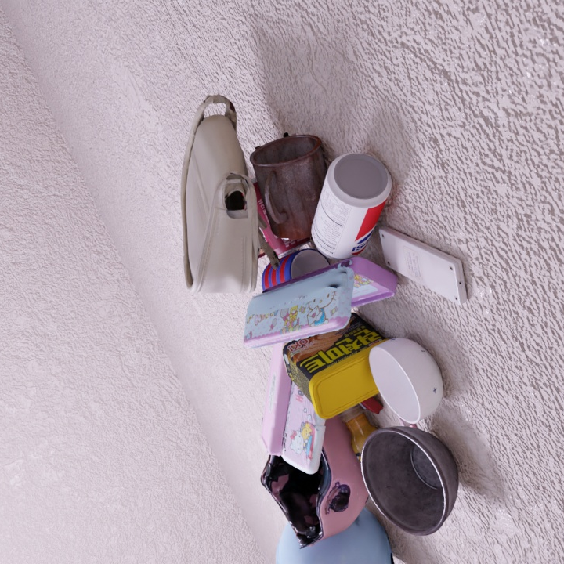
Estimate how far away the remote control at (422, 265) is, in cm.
78.2
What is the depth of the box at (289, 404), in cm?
111.9
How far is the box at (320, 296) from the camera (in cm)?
89.9
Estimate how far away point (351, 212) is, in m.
0.778
